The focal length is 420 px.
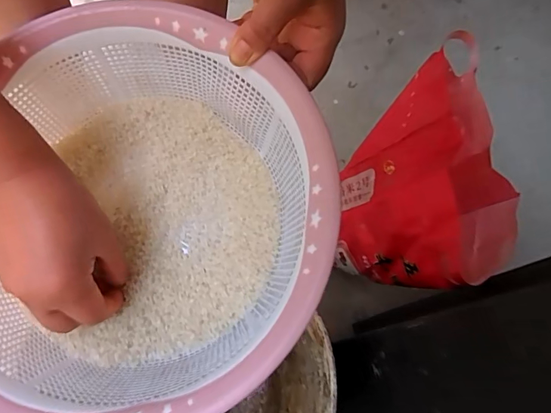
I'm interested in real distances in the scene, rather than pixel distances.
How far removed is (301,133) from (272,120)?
40mm

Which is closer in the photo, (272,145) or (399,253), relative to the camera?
(272,145)

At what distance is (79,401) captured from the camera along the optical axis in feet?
0.85

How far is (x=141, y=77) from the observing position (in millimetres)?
342

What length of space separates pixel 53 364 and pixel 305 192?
216mm

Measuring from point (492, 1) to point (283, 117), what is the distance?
3.746ft

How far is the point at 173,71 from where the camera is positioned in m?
0.33

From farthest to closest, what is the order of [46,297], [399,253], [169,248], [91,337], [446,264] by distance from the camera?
[399,253] → [446,264] → [169,248] → [91,337] → [46,297]

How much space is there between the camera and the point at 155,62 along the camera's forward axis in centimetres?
32.7

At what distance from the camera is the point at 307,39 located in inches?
11.41

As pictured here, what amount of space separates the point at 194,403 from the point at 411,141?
0.39 meters

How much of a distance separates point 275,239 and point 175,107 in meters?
0.14

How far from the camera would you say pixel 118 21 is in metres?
0.30

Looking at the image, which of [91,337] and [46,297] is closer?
[46,297]

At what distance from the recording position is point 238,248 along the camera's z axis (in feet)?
1.14

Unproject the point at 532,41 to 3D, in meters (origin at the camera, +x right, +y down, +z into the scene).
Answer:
(0.677, -0.438, 1.161)

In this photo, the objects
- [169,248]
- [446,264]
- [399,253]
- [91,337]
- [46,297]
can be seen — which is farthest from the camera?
[399,253]

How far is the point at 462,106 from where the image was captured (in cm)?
49.1

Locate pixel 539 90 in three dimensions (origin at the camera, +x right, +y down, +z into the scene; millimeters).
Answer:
(695, -308, 1160)

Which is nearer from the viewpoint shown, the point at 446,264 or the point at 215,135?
the point at 215,135

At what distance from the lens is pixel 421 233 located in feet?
1.60

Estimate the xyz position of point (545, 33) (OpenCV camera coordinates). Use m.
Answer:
(0.723, -0.465, 1.178)

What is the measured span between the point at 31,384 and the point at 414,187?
41.7cm
